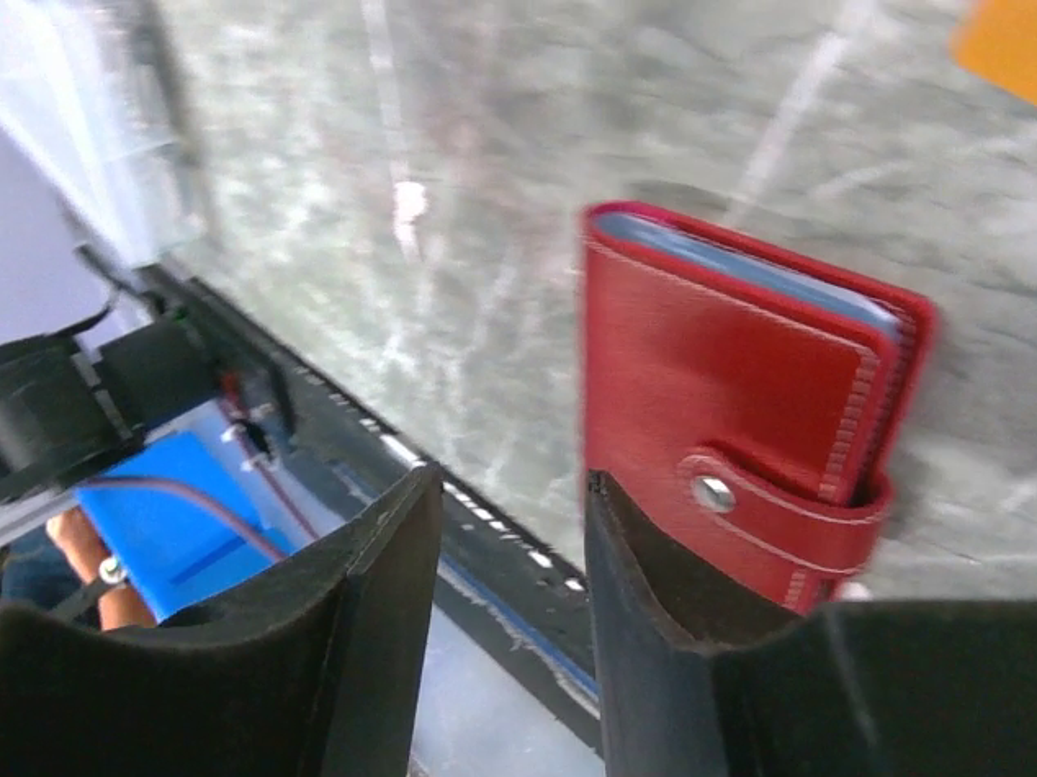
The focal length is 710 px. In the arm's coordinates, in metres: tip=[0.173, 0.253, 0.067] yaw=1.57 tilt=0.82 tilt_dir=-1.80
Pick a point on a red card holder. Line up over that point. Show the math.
Red card holder: pixel (746, 393)
Where the gripper would land: (639, 388)
Gap right in the image ≈ 0.026 m
Gap up in the image ≈ 0.013 m
Image right, in the arm's axes = (cos(yaw), sin(yaw)) = (cos(1.57), sin(1.57)) = (0.001, 1.000)
Image up, in the arm's axes = (-sin(yaw), cos(yaw)) = (-1.000, 0.001)
Move = gap right × image right + gap up × image up = 0.026 × (0.001, 1.000) + 0.013 × (-1.000, 0.001) = (-0.013, 0.026) m
New position = tip + move = (0.173, 0.253) + (-0.013, 0.026) = (0.160, 0.279) m
Length of the move = √((-0.013)² + 0.026²) = 0.029 m
Lined up to begin with (within 0.02 m)? 0.029 ≥ 0.02, so no
